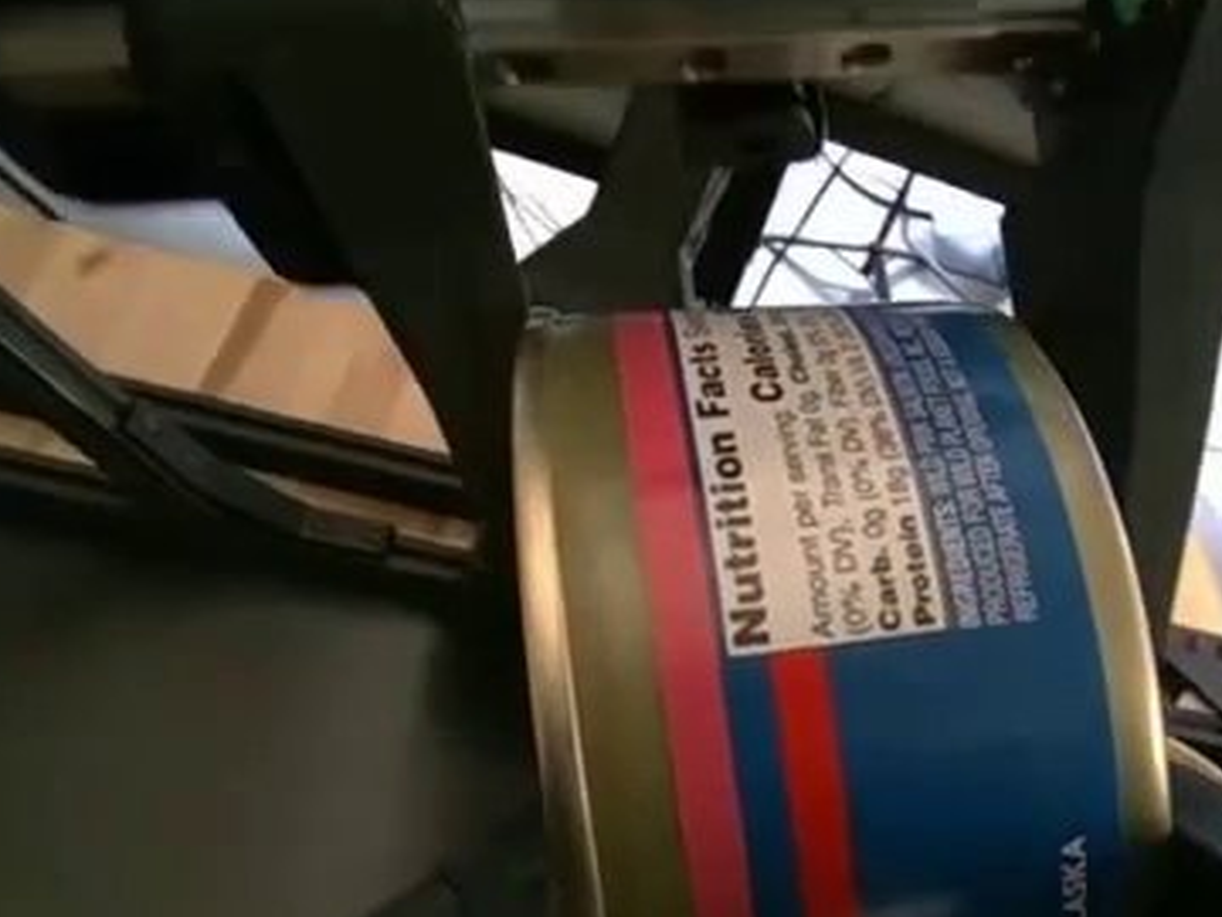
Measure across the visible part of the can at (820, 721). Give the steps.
Real span ≈ 4.7 cm
Edge pixels: (540, 763), (1151, 672)
Span in the image = √((1151 − 540)² + (763 − 672)²) = 618 px
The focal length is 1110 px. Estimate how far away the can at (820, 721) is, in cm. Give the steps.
Distance = focal length × real span / span in the image = 1110 × 4.7 / 618 = 8.4 cm
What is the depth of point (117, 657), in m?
0.426
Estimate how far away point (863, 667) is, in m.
0.081
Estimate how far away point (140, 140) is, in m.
0.116
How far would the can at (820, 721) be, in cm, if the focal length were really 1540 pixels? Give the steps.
Distance = focal length × real span / span in the image = 1540 × 4.7 / 618 = 11.7 cm
